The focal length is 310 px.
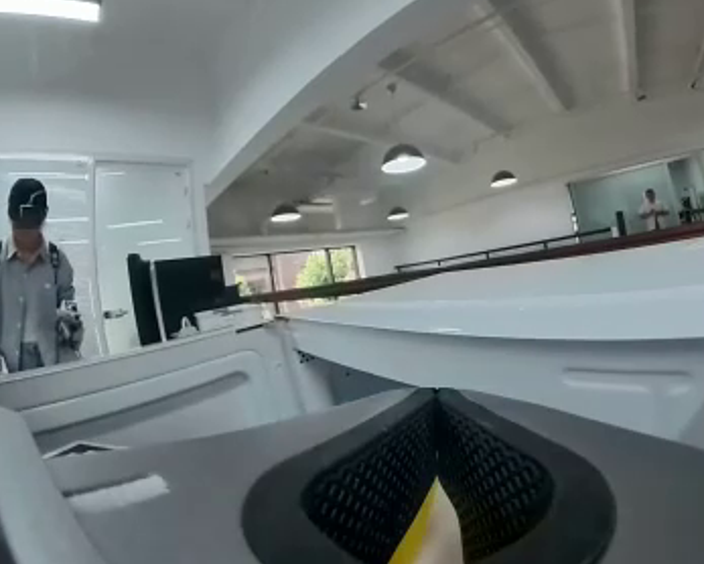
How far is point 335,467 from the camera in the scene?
72mm

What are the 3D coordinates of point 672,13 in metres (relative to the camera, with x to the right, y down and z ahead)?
(3.338, -2.933, 1.350)

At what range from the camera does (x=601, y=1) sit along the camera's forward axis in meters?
1.612

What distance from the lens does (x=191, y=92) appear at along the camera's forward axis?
2.764 meters

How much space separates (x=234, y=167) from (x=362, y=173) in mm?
2487

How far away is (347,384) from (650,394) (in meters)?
0.313

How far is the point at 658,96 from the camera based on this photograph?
256.5 cm

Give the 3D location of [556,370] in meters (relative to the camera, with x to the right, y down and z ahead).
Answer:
(0.067, 0.033, 0.089)

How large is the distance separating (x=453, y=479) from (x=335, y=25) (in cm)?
194.6

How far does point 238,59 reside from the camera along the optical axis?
2303 mm

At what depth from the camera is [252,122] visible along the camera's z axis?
2.186m

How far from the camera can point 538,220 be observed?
3.889 m

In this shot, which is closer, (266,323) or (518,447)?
(518,447)

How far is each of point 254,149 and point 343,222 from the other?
2.771 m

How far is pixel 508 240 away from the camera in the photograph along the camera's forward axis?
13.584 feet

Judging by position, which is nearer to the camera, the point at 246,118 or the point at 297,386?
the point at 297,386

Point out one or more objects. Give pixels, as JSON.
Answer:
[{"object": "person", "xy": [29, 285]}]

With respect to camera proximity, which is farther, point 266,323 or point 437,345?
point 266,323
